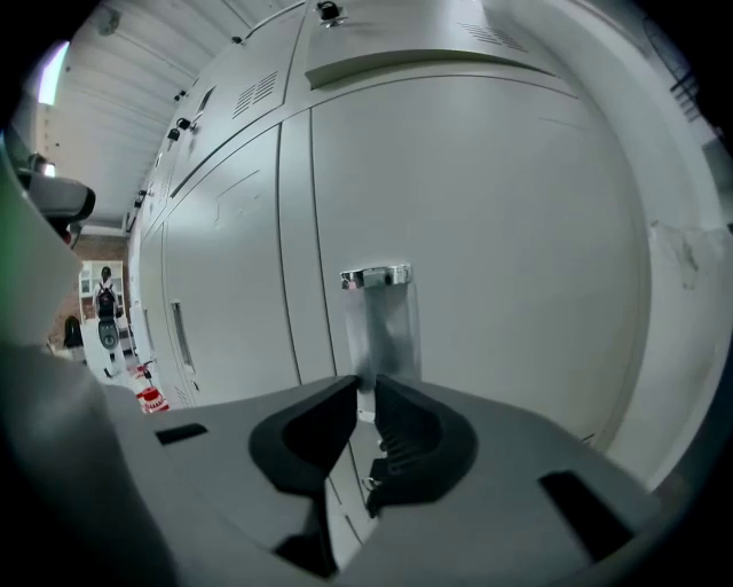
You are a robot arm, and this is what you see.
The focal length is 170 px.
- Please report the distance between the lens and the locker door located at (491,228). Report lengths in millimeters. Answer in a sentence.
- The locker door located at (491,228) has a depth from the camera of 79 millimeters.
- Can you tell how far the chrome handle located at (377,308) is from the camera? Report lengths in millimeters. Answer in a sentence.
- In camera coordinates, the chrome handle located at (377,308) has a depth of 110 millimeters.
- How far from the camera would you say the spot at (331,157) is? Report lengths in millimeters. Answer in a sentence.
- From the lens, the spot at (331,157) is about 98 millimeters away.
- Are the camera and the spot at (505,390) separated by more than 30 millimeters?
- Yes.
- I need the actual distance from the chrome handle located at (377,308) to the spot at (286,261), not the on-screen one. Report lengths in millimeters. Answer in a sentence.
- The real-world distance between the chrome handle located at (377,308) and the spot at (286,261) is approximately 69 millimeters.
